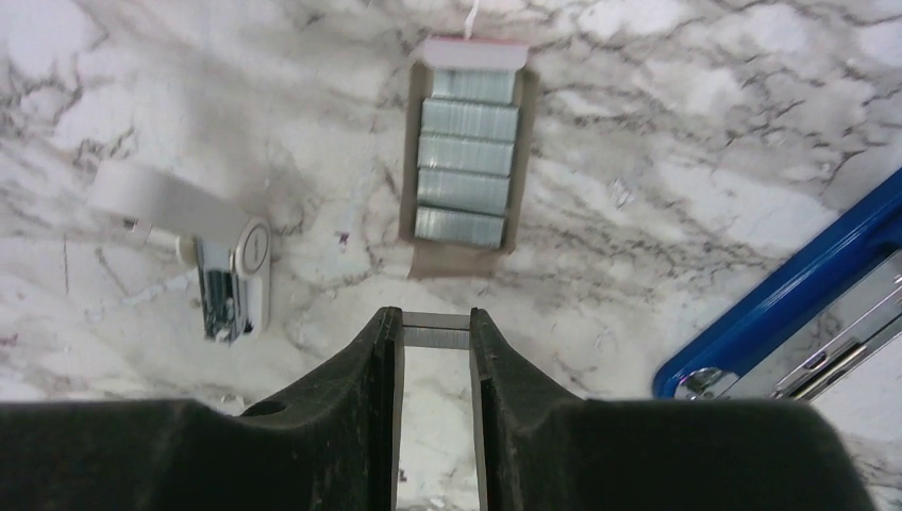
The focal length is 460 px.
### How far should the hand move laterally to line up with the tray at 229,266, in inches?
left by 3.4 inches

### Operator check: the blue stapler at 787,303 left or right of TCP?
right

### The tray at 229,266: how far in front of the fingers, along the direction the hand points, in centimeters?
3.6 centimeters

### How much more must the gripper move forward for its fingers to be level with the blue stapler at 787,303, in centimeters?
1.8 centimeters

